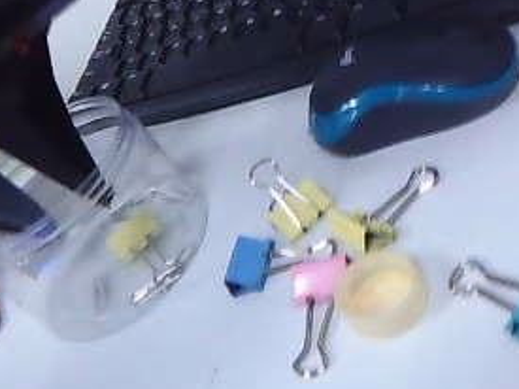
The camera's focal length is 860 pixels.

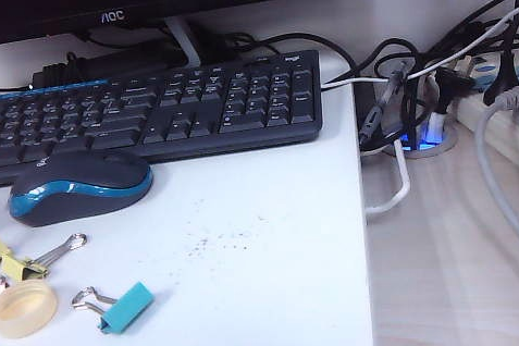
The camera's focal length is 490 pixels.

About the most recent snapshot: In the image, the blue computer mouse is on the left.
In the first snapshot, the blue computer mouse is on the right.
